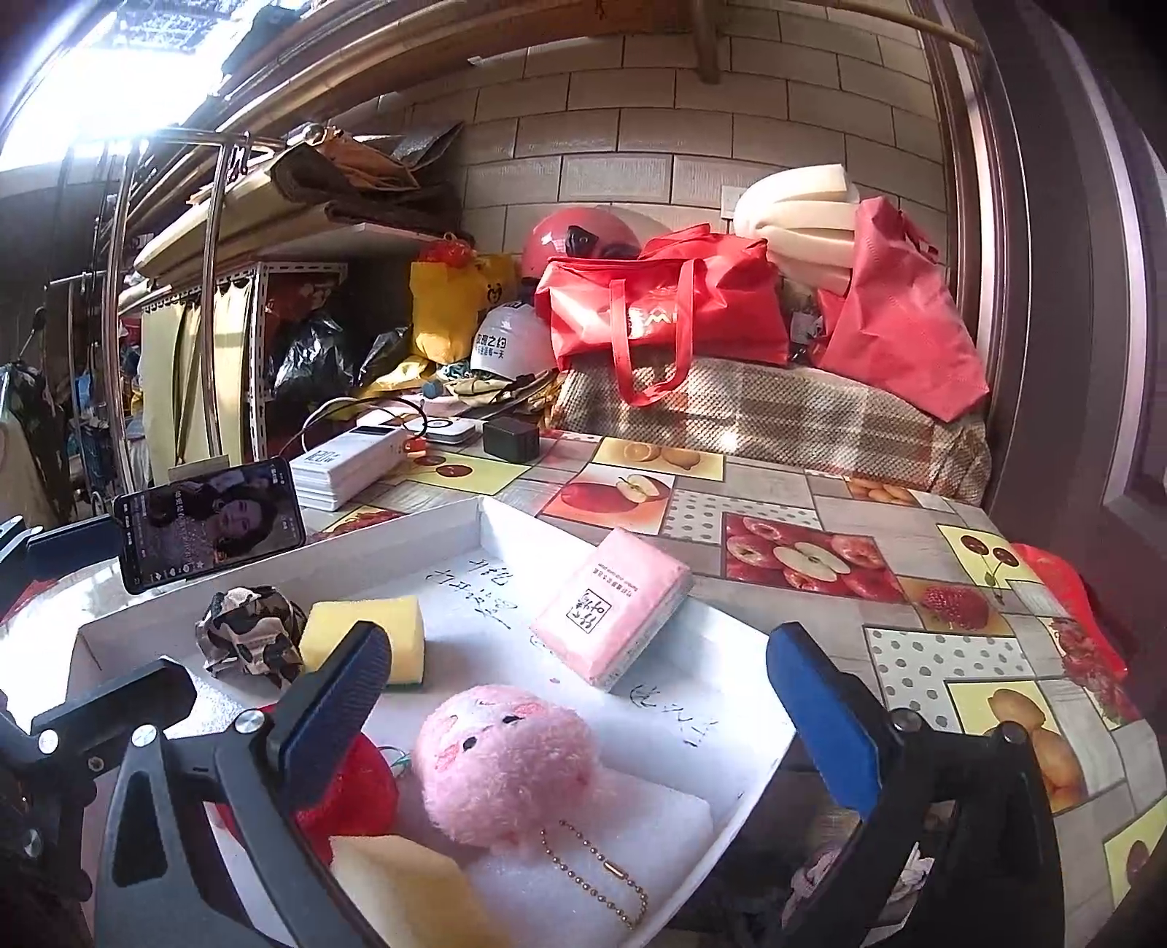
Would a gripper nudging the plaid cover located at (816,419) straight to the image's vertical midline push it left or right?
left

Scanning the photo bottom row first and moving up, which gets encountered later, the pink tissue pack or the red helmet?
the red helmet

